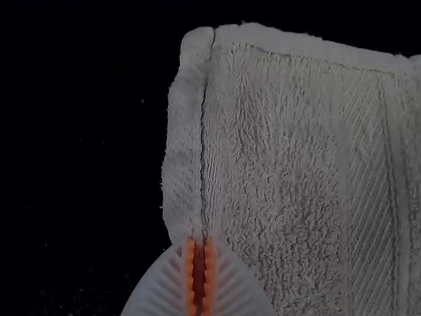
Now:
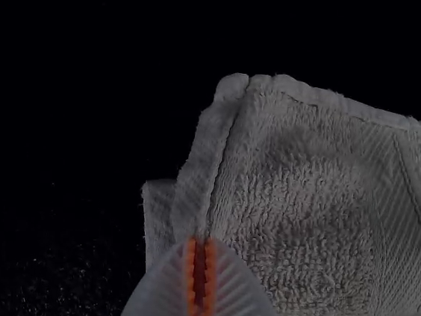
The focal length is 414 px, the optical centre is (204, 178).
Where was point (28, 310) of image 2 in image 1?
out of view
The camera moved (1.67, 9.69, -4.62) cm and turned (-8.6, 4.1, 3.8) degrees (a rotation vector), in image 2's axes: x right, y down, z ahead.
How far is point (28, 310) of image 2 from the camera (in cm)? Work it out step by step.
Same point in image 1: out of view, so can't triangulate
Depth by eye ~ 15.4 cm
